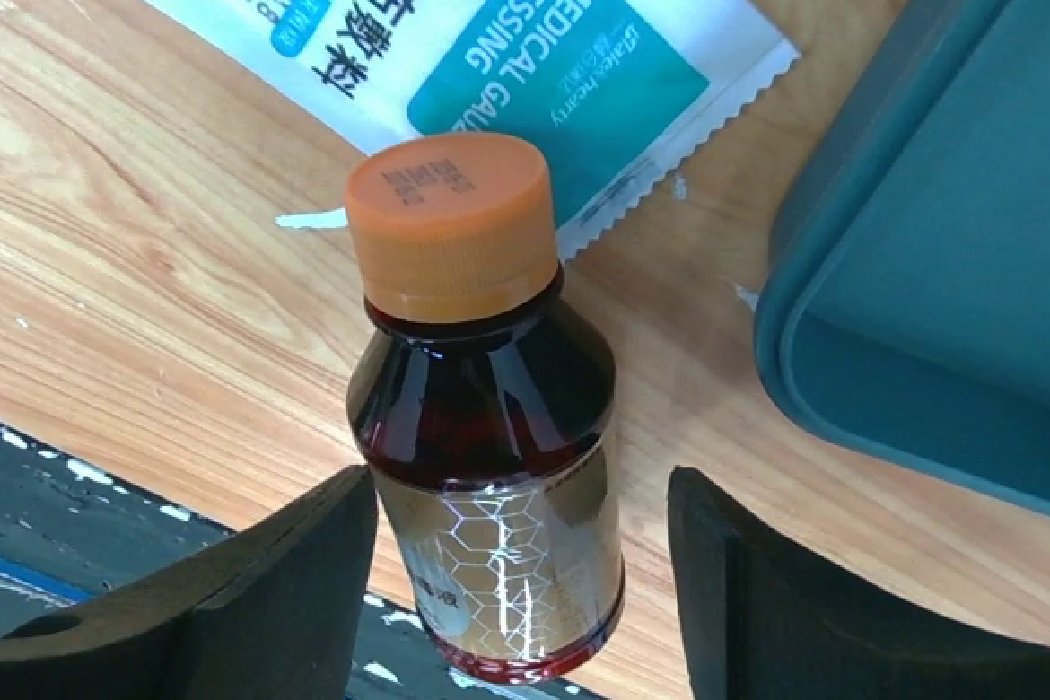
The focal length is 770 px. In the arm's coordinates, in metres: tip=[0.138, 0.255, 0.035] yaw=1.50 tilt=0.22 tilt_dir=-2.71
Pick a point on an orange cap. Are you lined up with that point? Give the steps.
Orange cap: at (449, 194)
Going straight down, the gripper lands at: (520, 484)
Error right in the image: about -0.007 m
Error up in the image: about 0.065 m
Image right, in the arm's axes = (cos(yaw), sin(yaw)) = (cos(1.50), sin(1.50)) = (0.071, 0.997)
Image up, in the arm's axes = (-sin(yaw), cos(yaw)) = (-0.997, 0.071)
Move = error right * image right + error up * image up = -0.007 * (0.071, 0.997) + 0.065 * (-0.997, 0.071) = (-0.065, -0.002) m
New position = tip + move = (0.138, 0.255) + (-0.065, -0.002) = (0.073, 0.253) m
Distance to move = sqrt((-0.065)^2 + (-0.002)^2) = 0.065 m
Lined up (within 0.02 m)? 0.065 >= 0.02, so no
